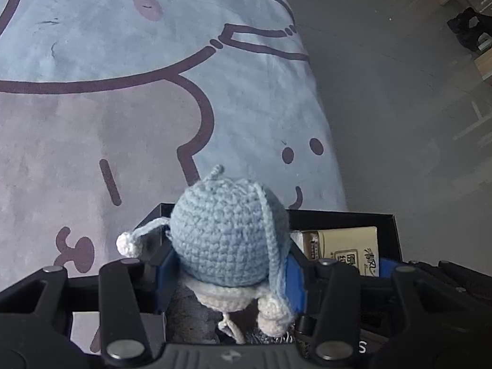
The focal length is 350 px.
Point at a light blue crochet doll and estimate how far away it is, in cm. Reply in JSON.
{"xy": [225, 235], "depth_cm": 12.0}
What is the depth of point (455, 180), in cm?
84.0
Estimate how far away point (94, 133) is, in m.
0.26
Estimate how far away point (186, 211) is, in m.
0.13
